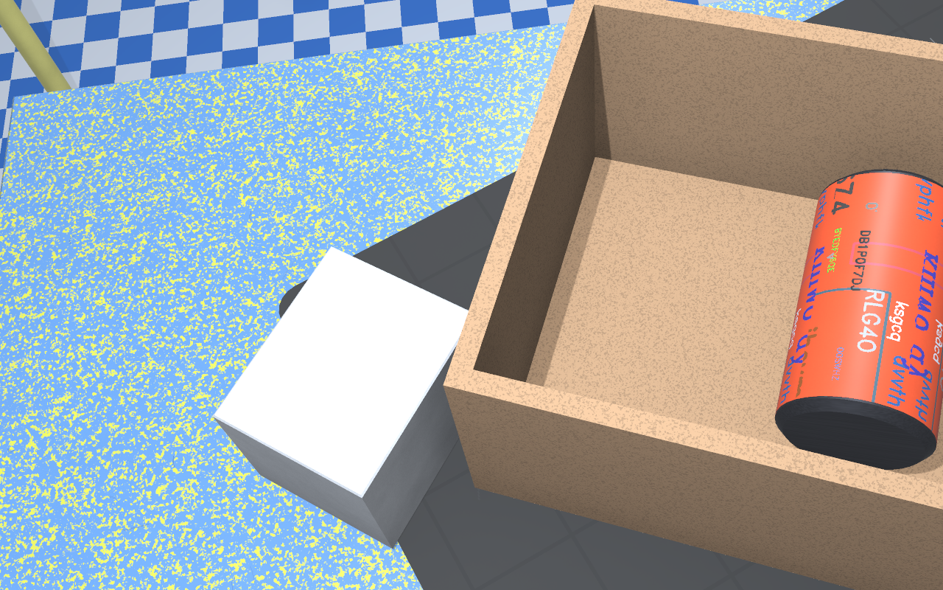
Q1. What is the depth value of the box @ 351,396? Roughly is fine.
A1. 47 cm

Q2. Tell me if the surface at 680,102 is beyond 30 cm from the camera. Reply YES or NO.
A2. YES

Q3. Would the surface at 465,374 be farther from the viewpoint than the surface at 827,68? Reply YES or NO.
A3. NO

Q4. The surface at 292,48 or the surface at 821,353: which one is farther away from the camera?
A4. The surface at 292,48

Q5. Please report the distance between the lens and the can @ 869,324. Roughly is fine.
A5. 47 cm

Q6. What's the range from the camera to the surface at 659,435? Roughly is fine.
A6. 40 cm

